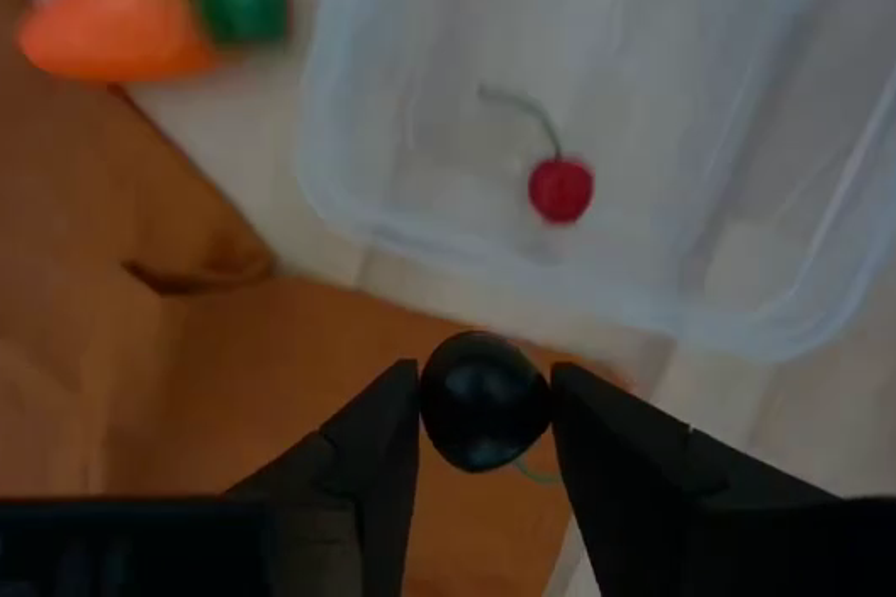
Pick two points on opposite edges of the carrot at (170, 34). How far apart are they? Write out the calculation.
Physical span ≈ 8.9 cm
Endpoints: (19, 34), (287, 34)
Span in the image = 287 − 19 = 268 px
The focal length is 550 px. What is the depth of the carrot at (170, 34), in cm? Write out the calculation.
Depth = focal length × physical span / span in the image = 550 × 8.9 / 268 = 18.3 cm
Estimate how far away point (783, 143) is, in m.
0.218
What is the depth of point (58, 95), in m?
0.208
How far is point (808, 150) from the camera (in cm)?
21.8
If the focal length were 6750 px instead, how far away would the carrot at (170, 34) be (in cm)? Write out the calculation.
Depth = focal length × physical span / span in the image = 6750 × 8.9 / 268 = 224.2 cm
